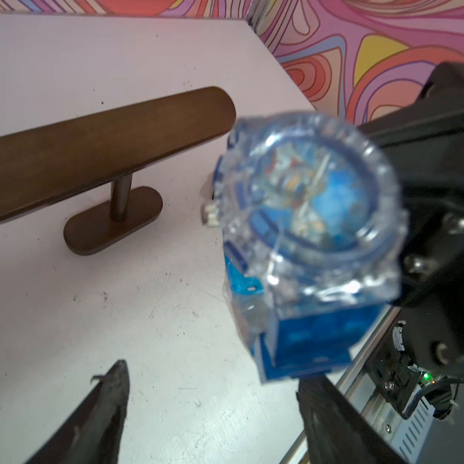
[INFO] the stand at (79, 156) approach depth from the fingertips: 12.4 centimetres
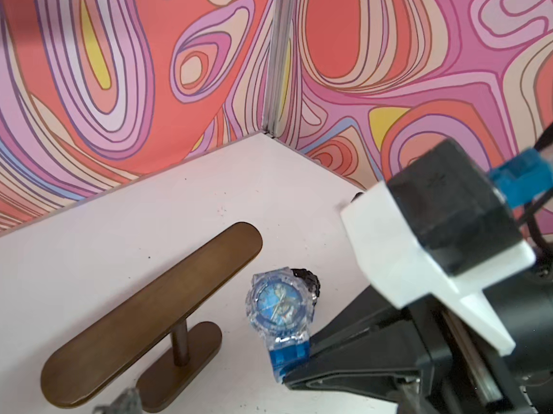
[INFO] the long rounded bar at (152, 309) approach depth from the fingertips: 17.1 centimetres
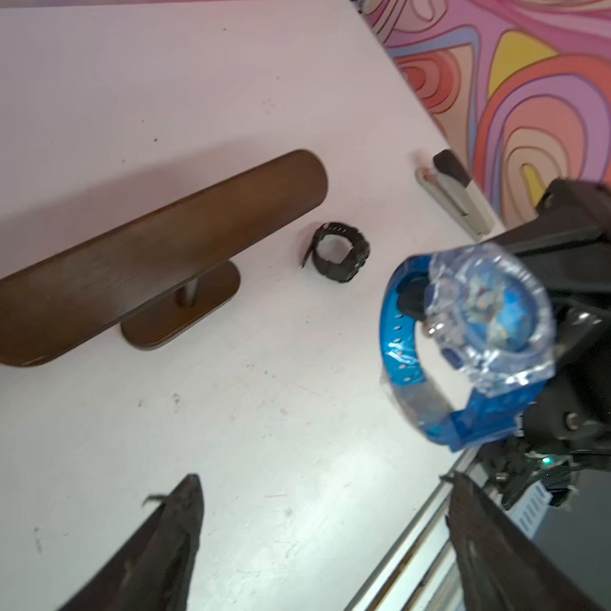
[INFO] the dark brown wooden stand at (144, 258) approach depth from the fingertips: 13.5 centimetres
